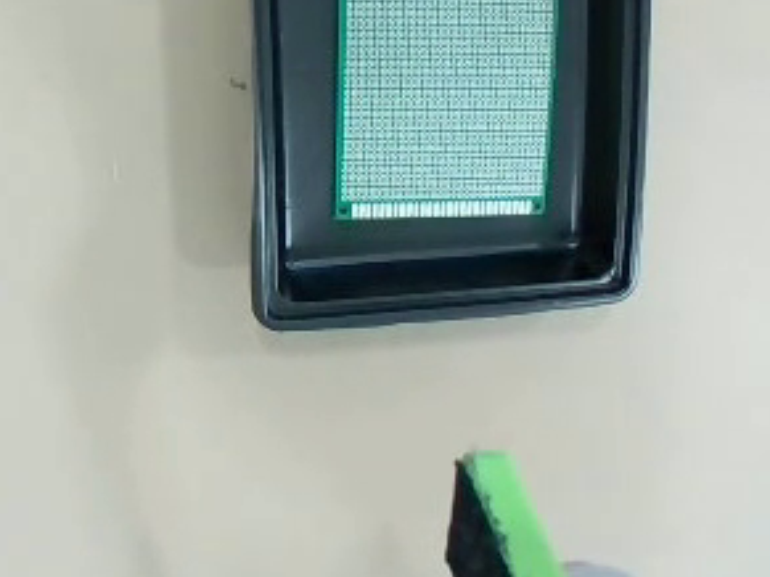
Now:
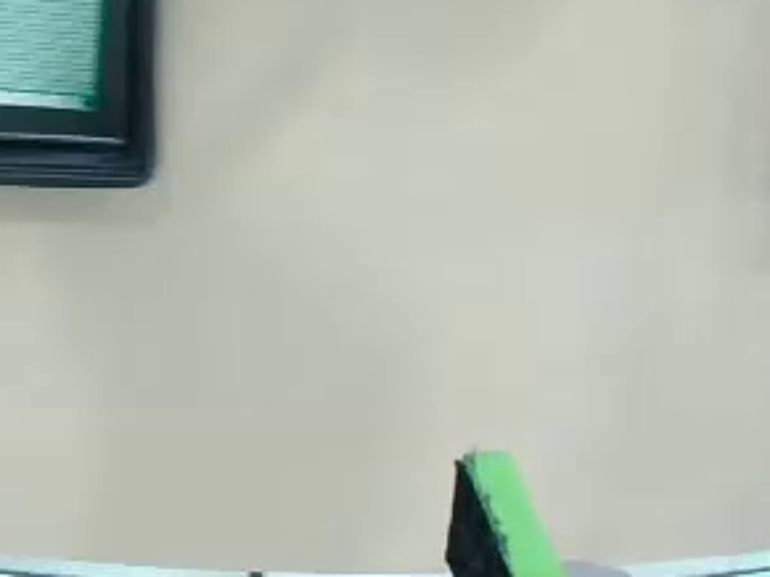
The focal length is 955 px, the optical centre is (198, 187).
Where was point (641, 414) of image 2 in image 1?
out of view
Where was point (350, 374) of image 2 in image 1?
[751, 441]
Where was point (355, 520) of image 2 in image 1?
[735, 573]
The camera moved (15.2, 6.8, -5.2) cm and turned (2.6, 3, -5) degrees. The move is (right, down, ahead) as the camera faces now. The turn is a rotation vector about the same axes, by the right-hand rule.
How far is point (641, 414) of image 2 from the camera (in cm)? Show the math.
Match in image 1: out of view, so can't triangulate
Depth ~ 45.2 cm
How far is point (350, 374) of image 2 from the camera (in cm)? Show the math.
Match in image 1: (751, 441)
Lens distortion: too large to triangulate
Depth ~ 43.7 cm
